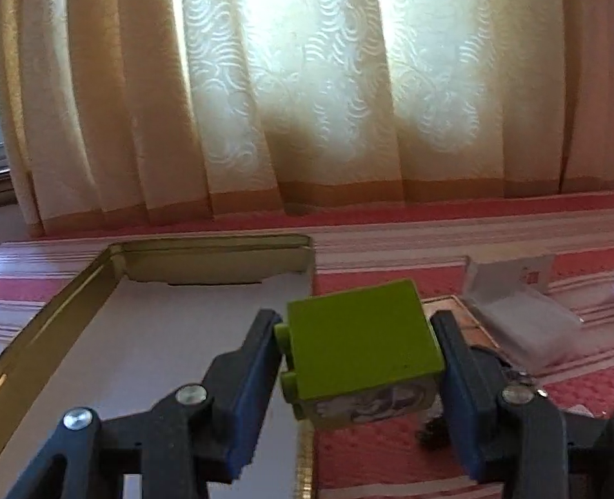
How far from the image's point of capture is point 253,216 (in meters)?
0.521

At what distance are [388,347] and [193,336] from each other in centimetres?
22.1

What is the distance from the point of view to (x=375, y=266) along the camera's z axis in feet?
1.250

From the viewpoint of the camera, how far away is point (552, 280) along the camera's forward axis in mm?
315

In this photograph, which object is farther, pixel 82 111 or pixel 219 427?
pixel 82 111

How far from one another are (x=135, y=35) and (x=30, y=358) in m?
0.375

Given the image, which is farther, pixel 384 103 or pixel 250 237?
pixel 384 103

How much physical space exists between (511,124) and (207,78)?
1.354ft

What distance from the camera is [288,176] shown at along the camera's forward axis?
52.2 cm

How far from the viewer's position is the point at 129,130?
462 mm

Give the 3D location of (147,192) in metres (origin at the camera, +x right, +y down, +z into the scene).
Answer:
(-0.217, -0.073, 0.498)

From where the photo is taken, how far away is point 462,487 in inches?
6.20

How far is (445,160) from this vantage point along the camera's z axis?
19.59 inches

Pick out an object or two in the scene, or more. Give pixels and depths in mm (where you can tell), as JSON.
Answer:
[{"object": "clear plastic box", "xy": [520, 314]}, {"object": "lime green toy block", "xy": [362, 346], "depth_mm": 100}, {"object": "long gold tin", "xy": [42, 333], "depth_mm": 236}]

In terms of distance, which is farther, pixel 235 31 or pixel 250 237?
pixel 235 31

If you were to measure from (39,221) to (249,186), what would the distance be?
359 millimetres

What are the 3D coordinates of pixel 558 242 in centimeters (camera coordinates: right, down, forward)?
(28.5, -0.3, 38.3)

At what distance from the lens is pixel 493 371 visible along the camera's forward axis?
8.5 cm
